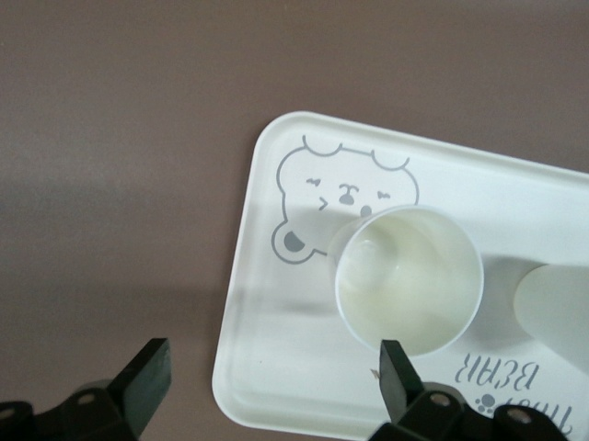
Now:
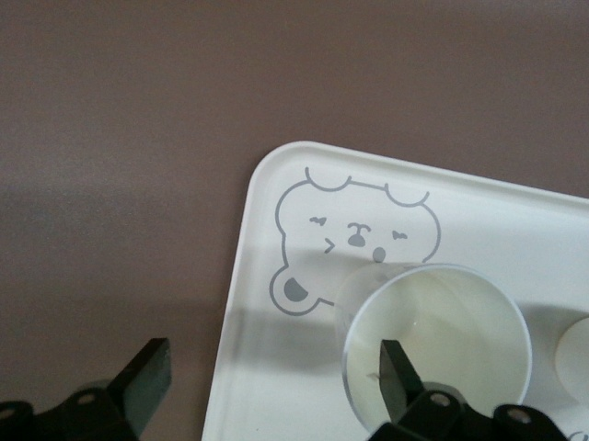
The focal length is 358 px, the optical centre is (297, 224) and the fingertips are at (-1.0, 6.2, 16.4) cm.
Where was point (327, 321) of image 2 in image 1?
[321, 269]
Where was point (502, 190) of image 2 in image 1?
[473, 157]
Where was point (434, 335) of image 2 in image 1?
[411, 279]
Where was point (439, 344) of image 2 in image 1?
[415, 284]
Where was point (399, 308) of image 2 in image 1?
[383, 257]
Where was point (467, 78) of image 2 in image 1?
[445, 58]
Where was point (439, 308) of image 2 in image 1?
[416, 255]
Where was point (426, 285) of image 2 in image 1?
[405, 232]
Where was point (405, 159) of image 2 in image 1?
[389, 128]
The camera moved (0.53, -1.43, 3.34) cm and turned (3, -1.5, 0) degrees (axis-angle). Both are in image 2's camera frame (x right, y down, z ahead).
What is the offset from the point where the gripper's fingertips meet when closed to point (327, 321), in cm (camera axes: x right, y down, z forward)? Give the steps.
Match in image 1: (321, 269)
Lens distortion: small
With the camera's turn undone = (321, 269) rotated by (-3, 1.5, 0) degrees = (331, 288)
Disparity in y = 288 - 321 = -33 px
Pixels from centre = 288 - 224 = 64 px
Depth = (focal length * move down - pixels from centre * move ahead) / disparity = (358 * (-1.43) - 64 * 3.34) / (-33) = (-511.94 - 213.76) / (-33) = -725.7 / (-33) = 22.0 cm
Right of the camera = (x - centre x) * depth / focal length = (327 - 297) * 22.0 / 358 = 1.8 cm
Down from the camera = (y - centre y) * depth / focal length = (321 - 224) * 22.0 / 358 = 6.0 cm
From the fingertips = (right, down, depth) - fingertips = (1.8, 6.0, 22.0) - (-1.0, 6.2, 16.4) = (2.8, -0.2, 5.6) cm
If I closed now, would that point be between the fingertips? no
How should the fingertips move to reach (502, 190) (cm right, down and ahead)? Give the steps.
Match in image 1: (473, 157)
Lens distortion: small
With the camera's turn undone = (473, 157) rotated by (-3, 1.5, 0) degrees = (483, 175)
Disparity in x = 483 - 502 = -19 px
Pixels from centre = 483 - 297 = 186 px
Depth = (focal length * move right - pixels from centre * move ahead) / disparity = (358 * 0.53 - 186 * 3.34) / (-19) = (189.74 - 621.24) / (-19) = -431.5 / (-19) = 22.7 cm
Right of the camera = (x - centre x) * depth / focal length = (502 - 297) * 22.7 / 358 = 13.0 cm
Down from the camera = (y - centre y) * depth / focal length = (190 - 224) * 22.7 / 358 = -2.2 cm
From the fingertips = (right, down, depth) - fingertips = (13.0, -2.2, 22.7) - (-1.0, 6.2, 16.4) = (14.0, -8.4, 6.3) cm
If I closed now, would that point be between the fingertips? no
